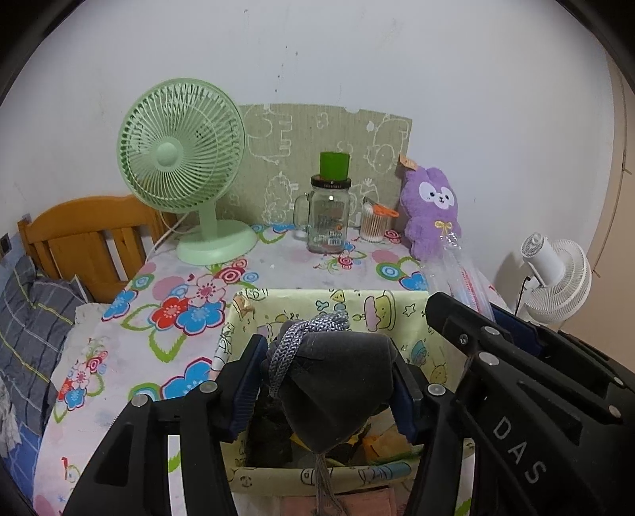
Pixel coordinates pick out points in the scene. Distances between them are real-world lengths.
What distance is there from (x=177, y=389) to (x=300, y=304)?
169 millimetres

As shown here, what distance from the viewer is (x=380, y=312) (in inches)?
8.76

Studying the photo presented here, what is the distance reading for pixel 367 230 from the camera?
0.51 m

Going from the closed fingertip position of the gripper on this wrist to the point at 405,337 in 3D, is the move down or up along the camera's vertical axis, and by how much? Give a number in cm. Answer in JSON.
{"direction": "down", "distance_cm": 2.9}

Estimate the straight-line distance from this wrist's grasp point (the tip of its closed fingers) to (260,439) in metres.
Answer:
0.10

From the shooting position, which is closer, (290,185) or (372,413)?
(372,413)

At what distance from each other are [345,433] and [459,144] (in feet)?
2.09

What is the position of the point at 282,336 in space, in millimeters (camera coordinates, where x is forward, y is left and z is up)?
(96, 15, -24)

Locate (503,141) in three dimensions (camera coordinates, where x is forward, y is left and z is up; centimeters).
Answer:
(44.2, -49.8, 36.9)

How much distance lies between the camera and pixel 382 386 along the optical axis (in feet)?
0.26

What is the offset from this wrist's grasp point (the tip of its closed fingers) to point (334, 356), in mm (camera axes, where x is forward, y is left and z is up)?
(-42, -6, 5)

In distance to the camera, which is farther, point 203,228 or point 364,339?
point 203,228

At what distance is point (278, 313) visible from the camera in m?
0.21

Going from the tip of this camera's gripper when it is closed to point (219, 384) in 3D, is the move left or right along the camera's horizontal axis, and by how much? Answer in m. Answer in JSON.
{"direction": "left", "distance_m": 0.035}

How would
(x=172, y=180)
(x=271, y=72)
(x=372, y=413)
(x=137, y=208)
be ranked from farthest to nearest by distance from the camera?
(x=137, y=208) → (x=271, y=72) → (x=172, y=180) → (x=372, y=413)

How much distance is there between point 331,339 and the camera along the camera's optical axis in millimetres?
93

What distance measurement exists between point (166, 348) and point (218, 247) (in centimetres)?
22.2

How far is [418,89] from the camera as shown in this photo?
39.1 cm

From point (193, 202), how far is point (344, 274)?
0.904ft

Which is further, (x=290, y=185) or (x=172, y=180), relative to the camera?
(x=290, y=185)

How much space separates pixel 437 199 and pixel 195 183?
0.45 metres

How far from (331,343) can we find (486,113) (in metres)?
0.69

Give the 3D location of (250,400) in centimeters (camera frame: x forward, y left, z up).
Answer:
(8.0, 2.6, -4.5)

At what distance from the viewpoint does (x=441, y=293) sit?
11.2 centimetres

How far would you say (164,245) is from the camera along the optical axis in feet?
1.53

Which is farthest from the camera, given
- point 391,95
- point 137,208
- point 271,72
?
point 137,208

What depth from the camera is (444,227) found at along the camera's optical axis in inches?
17.45
